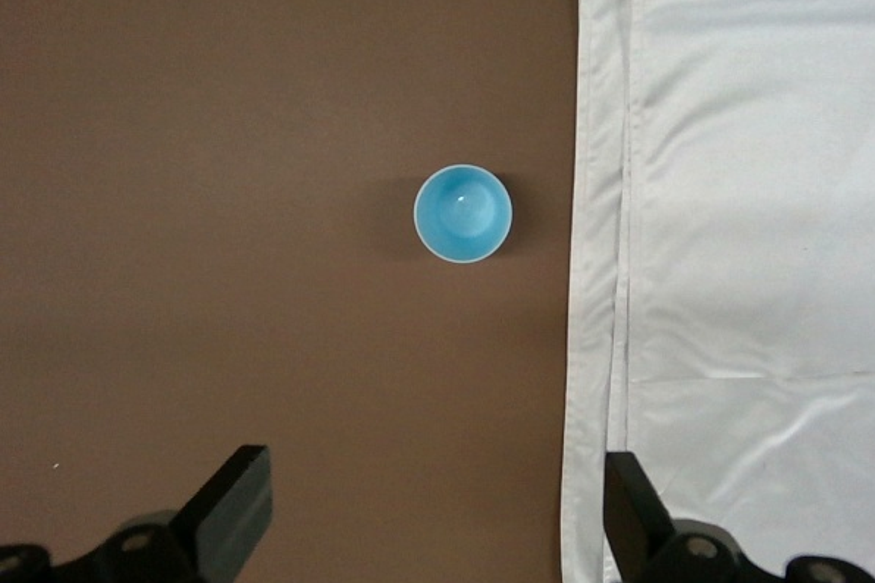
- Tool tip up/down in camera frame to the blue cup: up
